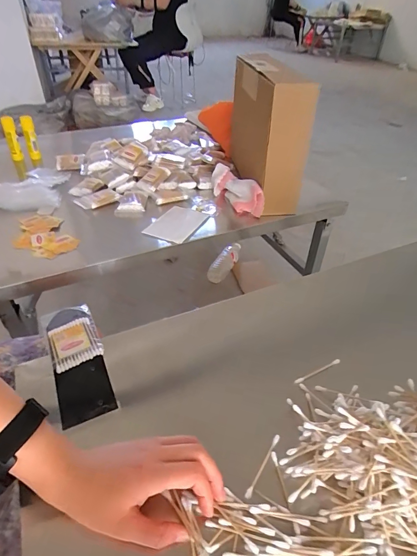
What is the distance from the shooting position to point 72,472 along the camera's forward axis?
300 mm

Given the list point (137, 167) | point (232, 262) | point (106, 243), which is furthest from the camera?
point (232, 262)

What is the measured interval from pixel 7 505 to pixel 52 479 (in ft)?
0.649

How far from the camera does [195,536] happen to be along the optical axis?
0.296 metres

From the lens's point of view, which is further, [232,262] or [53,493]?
[232,262]

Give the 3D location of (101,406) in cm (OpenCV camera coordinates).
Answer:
(-12.2, 14.6, 40.0)

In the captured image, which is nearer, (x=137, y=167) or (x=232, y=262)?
(x=137, y=167)

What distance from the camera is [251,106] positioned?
780 millimetres

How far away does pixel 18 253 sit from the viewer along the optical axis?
0.655 m

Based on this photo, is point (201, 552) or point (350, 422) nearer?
point (201, 552)

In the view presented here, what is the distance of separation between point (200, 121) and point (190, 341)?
1.315 meters

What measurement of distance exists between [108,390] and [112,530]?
0.508 feet

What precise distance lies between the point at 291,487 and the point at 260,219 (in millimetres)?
528

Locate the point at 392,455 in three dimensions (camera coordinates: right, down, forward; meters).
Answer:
(0.157, 0.151, 0.299)

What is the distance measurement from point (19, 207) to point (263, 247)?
864mm

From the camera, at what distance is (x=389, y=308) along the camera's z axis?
1.589 meters

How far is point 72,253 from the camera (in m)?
0.647

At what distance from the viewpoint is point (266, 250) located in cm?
136.6

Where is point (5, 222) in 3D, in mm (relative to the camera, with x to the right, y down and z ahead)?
(-427, -116, 735)

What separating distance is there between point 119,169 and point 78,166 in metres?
0.141

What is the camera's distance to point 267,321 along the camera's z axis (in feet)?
6.297

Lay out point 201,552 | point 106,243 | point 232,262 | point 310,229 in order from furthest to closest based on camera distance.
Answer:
1. point 310,229
2. point 232,262
3. point 106,243
4. point 201,552

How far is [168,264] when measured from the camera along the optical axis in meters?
1.368
